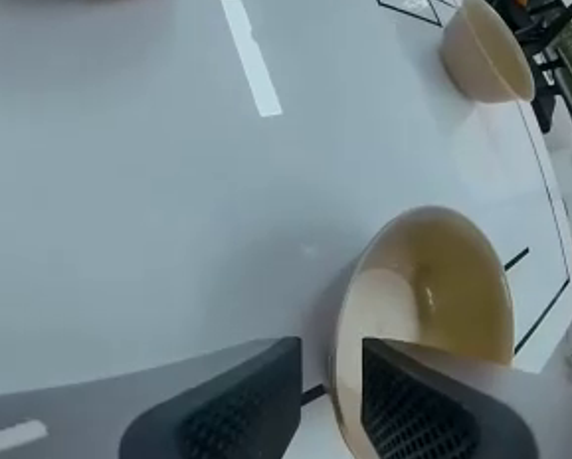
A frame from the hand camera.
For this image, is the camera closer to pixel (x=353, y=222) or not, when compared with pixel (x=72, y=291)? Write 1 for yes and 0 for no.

0

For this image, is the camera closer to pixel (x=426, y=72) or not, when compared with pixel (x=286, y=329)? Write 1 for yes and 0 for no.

0

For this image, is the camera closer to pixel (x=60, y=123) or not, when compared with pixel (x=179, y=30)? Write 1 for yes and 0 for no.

1

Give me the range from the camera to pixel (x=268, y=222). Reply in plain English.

146 mm from the camera.

